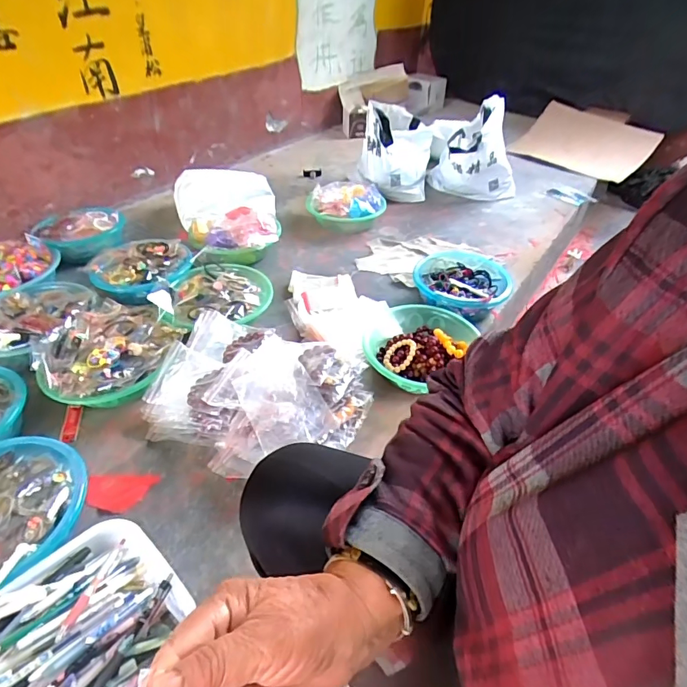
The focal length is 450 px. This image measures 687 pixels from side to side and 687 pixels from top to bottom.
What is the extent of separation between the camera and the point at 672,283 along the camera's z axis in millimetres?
190

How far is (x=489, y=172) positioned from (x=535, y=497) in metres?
1.444

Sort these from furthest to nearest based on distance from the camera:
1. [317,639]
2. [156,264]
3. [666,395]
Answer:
[156,264], [317,639], [666,395]

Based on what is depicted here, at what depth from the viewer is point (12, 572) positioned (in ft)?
1.782

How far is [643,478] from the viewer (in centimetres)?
17.6

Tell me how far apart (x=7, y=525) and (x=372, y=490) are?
0.546 m

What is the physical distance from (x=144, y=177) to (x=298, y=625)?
1602 mm

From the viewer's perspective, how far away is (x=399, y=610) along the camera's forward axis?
26.8 centimetres

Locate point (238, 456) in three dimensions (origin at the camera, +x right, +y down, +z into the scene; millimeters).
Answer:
(-171, 184, 729)

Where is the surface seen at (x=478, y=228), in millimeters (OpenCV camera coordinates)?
(421, -361, 1397)

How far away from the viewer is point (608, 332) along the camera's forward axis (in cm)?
20.9

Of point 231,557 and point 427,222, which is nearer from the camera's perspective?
point 231,557

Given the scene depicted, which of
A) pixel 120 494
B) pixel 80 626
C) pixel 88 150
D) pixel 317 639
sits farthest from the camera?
pixel 88 150

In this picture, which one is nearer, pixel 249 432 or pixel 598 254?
pixel 598 254

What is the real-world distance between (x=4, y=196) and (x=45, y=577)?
110.0cm

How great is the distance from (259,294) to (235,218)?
1.049 feet

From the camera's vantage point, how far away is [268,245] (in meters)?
1.167

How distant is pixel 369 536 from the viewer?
28.5cm

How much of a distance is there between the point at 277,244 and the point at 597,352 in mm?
1061

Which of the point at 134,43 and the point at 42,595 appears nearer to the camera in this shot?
the point at 42,595

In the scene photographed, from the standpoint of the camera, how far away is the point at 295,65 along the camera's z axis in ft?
6.651

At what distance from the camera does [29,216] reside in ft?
4.126

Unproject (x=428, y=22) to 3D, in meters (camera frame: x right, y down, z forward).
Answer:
(0.388, -1.468, 2.041)
